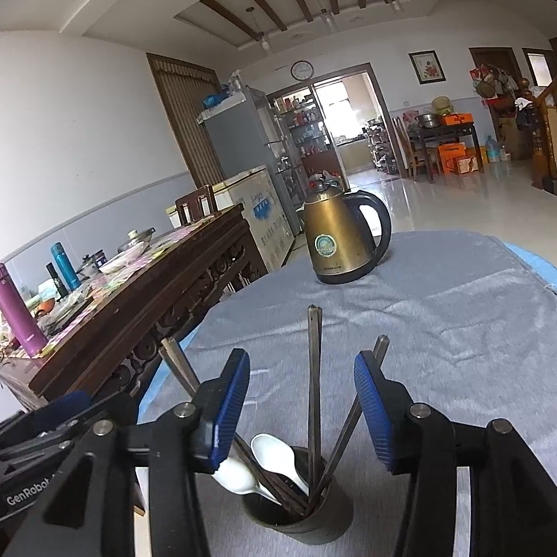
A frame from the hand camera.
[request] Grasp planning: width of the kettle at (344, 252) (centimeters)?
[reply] 19.8 centimeters
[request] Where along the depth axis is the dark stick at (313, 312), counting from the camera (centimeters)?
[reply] 20.0 centimeters
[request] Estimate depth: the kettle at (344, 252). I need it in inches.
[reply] 24.8 inches
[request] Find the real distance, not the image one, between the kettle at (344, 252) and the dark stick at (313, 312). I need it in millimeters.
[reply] 447 millimeters
